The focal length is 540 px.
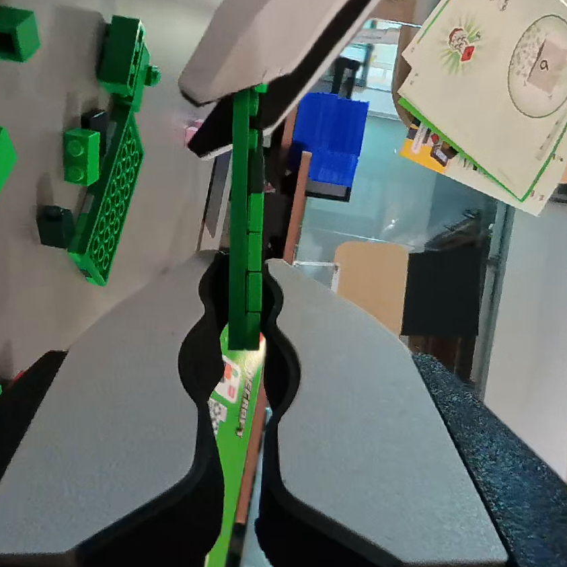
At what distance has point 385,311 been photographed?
1.745 meters

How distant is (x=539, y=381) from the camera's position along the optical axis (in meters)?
3.988

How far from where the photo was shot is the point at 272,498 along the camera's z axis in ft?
0.228

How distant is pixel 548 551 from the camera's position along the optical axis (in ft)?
0.215

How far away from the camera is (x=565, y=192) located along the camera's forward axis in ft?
13.458

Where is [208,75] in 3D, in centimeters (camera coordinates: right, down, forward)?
(-1.5, -4.0, 10.5)

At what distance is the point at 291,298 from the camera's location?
109 millimetres

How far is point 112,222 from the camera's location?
211mm

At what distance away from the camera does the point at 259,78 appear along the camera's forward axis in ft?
0.361

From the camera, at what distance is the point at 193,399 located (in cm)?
8.3
